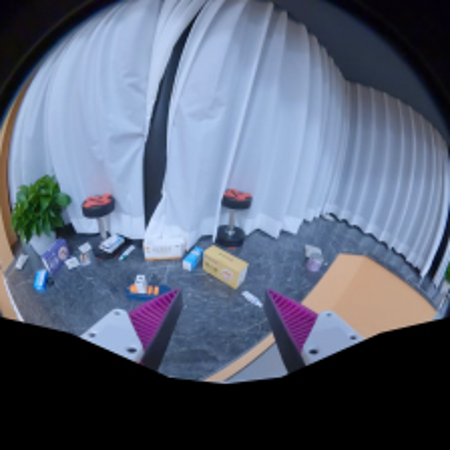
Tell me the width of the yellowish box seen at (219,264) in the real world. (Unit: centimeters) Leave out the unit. 10.9
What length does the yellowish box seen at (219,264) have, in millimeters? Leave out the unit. 176
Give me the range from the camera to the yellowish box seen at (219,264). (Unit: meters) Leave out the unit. 0.662
